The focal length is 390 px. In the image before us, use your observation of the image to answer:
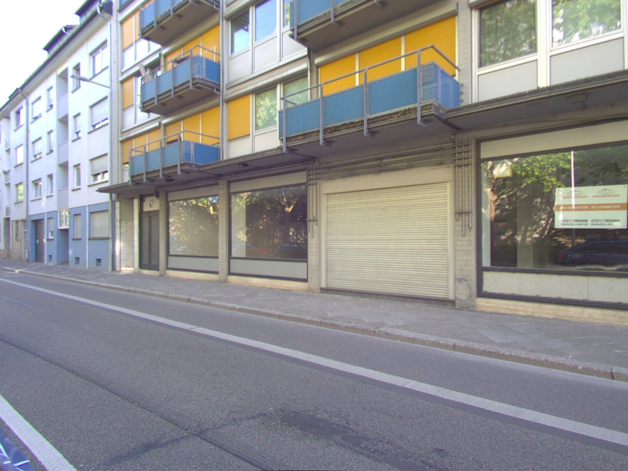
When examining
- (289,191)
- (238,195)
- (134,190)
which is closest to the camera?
(289,191)

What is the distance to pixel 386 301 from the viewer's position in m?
9.07

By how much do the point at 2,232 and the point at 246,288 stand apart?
1309 inches

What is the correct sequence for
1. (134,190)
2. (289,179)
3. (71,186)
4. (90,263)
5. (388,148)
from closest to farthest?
(388,148), (289,179), (134,190), (90,263), (71,186)

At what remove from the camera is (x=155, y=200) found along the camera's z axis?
53.5 feet

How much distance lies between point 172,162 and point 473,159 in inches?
359

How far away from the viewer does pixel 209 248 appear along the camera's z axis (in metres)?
17.2

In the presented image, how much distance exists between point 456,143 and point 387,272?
3142 mm

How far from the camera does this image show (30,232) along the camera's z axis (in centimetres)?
2793

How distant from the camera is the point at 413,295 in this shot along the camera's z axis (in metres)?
8.82

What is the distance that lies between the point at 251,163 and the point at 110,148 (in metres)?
10.8

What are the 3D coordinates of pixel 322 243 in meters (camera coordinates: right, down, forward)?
(0.23, 0.21, 10.47)

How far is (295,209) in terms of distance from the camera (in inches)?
850

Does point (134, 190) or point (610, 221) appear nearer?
point (610, 221)

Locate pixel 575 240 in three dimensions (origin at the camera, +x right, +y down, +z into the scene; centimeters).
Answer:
(1217, 22, 1865)

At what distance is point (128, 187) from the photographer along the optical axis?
15.6 metres

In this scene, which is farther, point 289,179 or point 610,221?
point 289,179

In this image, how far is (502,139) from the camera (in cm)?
765

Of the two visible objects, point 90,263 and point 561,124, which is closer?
point 561,124

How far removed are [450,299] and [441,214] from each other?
1729 millimetres

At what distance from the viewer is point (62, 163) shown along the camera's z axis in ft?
77.8

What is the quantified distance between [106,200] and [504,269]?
18.2 meters

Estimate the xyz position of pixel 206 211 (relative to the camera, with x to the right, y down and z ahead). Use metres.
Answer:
(-4.74, -1.02, 17.12)
